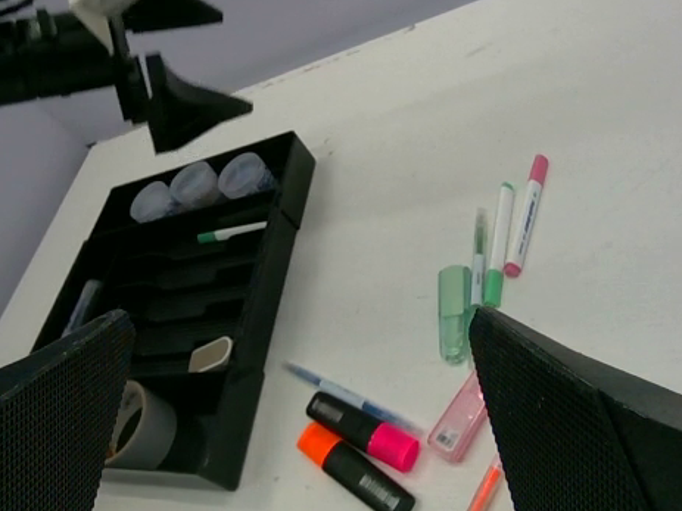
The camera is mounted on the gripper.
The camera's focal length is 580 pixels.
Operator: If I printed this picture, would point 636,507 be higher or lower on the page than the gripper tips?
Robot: Lower
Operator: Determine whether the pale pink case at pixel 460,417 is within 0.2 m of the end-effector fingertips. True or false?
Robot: False
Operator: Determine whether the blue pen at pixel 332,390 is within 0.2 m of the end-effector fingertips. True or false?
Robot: False
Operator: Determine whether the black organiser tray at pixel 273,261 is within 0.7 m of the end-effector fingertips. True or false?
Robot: True
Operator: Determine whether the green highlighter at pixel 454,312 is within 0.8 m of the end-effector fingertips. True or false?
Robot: True
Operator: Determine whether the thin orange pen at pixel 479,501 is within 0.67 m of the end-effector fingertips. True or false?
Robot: True
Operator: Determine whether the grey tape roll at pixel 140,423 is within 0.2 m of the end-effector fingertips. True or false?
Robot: False
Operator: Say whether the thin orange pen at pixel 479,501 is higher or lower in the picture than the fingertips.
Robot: Lower
